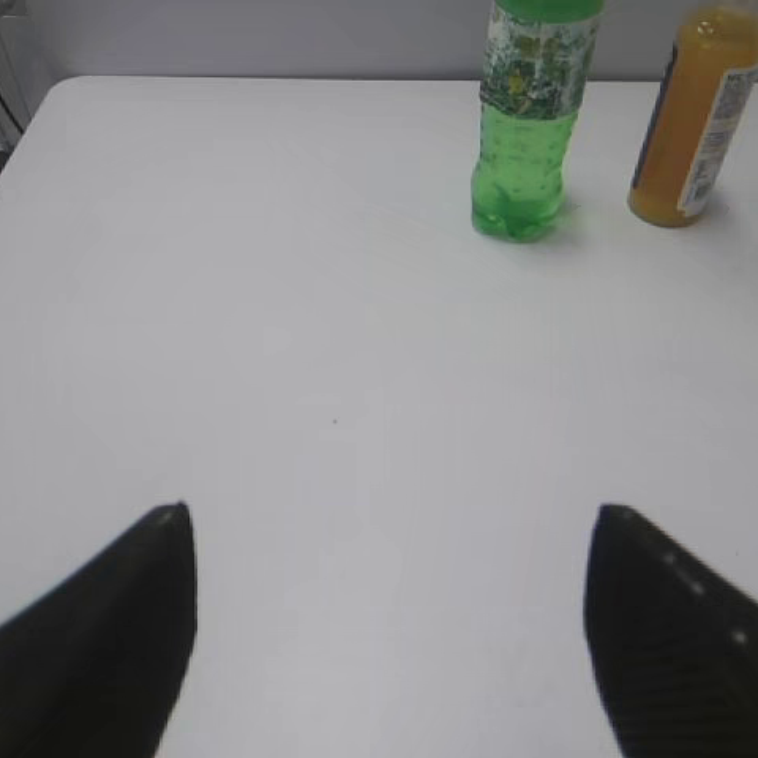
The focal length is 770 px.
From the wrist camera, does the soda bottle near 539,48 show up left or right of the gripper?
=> The answer is right.
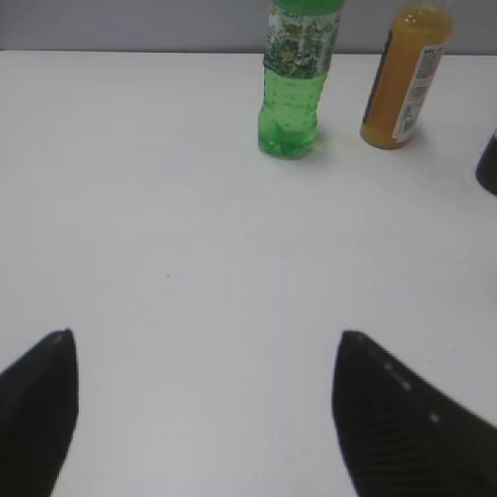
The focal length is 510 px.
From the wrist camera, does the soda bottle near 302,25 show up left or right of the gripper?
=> The answer is right.
